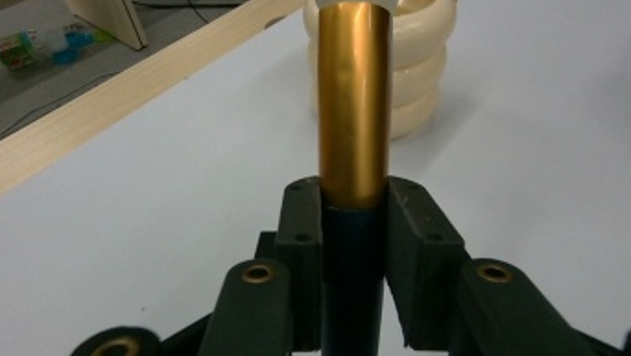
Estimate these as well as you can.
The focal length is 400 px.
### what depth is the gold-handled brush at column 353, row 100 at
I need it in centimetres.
8.5 cm

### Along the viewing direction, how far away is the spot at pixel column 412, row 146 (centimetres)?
31.1 cm

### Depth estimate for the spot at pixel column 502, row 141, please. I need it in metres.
0.311 m

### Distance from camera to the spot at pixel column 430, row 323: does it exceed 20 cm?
No

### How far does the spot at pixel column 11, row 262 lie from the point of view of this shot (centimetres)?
26.3 cm

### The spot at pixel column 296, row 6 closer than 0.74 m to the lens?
Yes

